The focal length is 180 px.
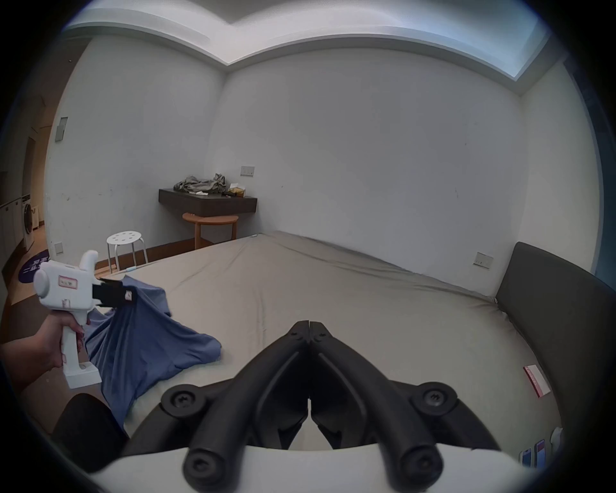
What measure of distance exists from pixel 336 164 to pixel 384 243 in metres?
0.694

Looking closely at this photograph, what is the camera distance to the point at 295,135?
4.489ft

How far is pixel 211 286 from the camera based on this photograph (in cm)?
63.4

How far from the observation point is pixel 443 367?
0.393 m

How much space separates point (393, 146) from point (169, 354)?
157.5 centimetres

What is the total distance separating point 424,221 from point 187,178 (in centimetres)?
205.4

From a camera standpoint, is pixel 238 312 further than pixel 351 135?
No

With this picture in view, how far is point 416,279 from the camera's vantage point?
3.548 ft

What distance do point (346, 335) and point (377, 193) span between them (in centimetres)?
103.6

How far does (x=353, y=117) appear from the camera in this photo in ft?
3.770

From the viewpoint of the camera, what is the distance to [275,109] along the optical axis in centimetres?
138.2

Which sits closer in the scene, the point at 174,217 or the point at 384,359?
the point at 384,359

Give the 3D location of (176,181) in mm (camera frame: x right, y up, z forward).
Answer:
(-1479, 742, 1631)

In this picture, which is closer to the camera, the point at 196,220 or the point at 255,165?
the point at 196,220

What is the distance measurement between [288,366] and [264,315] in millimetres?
531

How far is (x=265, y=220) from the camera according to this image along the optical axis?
167.1 centimetres

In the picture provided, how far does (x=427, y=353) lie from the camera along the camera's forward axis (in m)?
0.461

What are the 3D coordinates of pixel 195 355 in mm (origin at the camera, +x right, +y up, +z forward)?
(-266, -257, 331)

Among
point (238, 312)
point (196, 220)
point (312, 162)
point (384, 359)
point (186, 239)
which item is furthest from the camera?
point (186, 239)

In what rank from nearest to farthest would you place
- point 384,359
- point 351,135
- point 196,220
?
point 384,359, point 196,220, point 351,135

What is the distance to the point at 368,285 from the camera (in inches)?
35.60

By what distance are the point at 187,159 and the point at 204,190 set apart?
69.6cm

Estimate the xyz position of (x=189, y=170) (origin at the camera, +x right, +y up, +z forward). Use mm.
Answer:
(-1388, 898, 1726)
